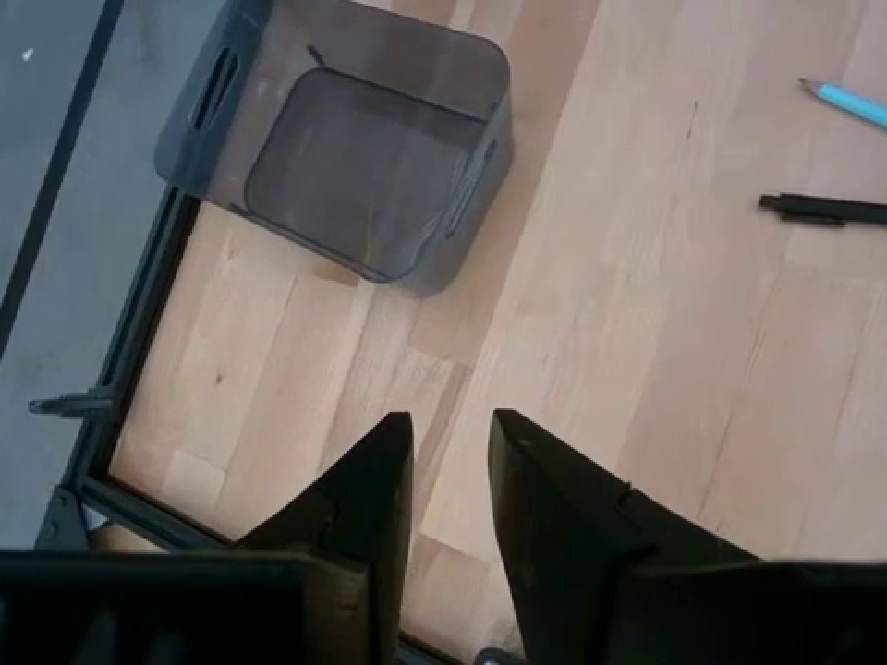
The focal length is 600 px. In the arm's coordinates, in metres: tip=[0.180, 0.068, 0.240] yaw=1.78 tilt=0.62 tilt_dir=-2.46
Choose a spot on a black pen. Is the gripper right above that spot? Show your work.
Black pen: pixel (799, 209)
Spot straight below the gripper: (551, 452)
Offset right in the picture: about 0.134 m
Offset up in the picture: about 0.125 m
Picture right, in the arm's axes = (cos(yaw), sin(yaw)) = (cos(1.78), sin(1.78)) = (-0.208, 0.978)
Picture up, in the arm's axes = (-sin(yaw), cos(yaw)) = (-0.978, -0.208)
Move = offset right * picture right + offset up * picture up = 0.134 * (-0.208, 0.978) + 0.125 * (-0.978, -0.208) = (-0.150, 0.105) m
Target = tip + move = (0.180, 0.068) + (-0.150, 0.105) = (0.030, 0.173) m
Distance to move = sqrt((-0.150)^2 + 0.105^2) = 0.183 m
Lined up (within 0.02 m)? 0.183 >= 0.02, so no
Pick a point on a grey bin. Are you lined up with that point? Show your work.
Grey bin: pixel (339, 135)
Spot straight below the gripper: (551, 452)
Offset right in the picture: about -0.133 m
Offset up in the picture: about 0.217 m
Picture right, in the arm's axes = (cos(yaw), sin(yaw)) = (cos(1.78), sin(1.78)) = (-0.208, 0.978)
Picture up, in the arm's axes = (-sin(yaw), cos(yaw)) = (-0.978, -0.208)
Move = offset right * picture right + offset up * picture up = -0.133 * (-0.208, 0.978) + 0.217 * (-0.978, -0.208) = (-0.185, -0.175) m
Target = tip + move = (0.180, 0.068) + (-0.185, -0.175) = (-0.005, -0.107) m
Distance to move = sqrt((-0.185)^2 + (-0.175)^2) = 0.255 m
Lined up (within 0.02 m)? 0.255 >= 0.02, so no
